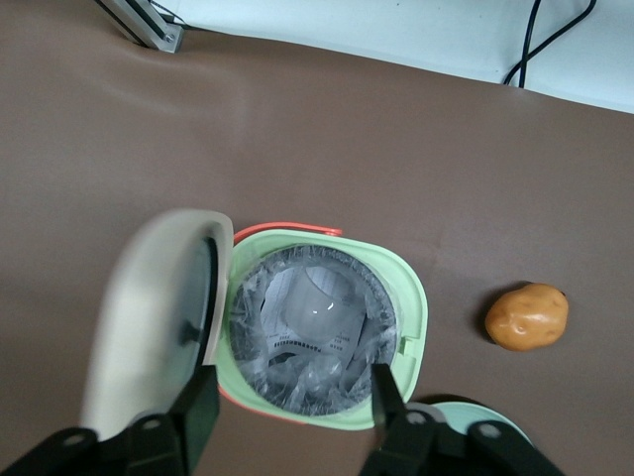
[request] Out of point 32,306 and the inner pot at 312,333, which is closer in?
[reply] inner pot at 312,333
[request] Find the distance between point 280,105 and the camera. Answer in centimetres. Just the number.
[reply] 51.2
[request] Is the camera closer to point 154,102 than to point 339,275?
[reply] Nope
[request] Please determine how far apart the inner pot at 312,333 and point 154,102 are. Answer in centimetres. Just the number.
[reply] 41.5
